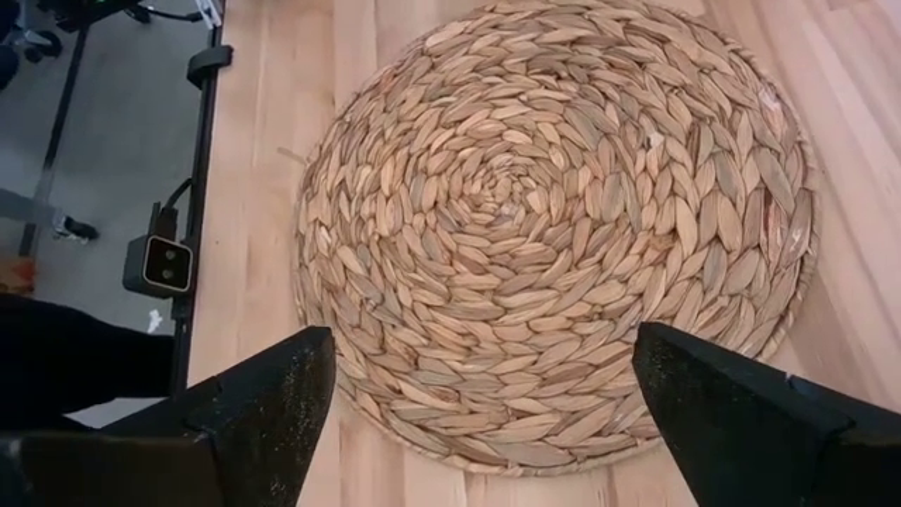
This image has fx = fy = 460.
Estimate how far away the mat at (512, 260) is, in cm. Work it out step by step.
Physical size ≈ 36.7 cm
Edges: (343, 392), (759, 69)
Size in the image = sqrt((759 - 343)^2 + (392 - 69)^2) = 527 px
Distance from the camera = focal length * physical size / size in the image = 460 * 36.7 / 527 = 32.0 cm
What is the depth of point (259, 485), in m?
0.071
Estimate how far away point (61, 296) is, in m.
1.666
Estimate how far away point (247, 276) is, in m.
0.403
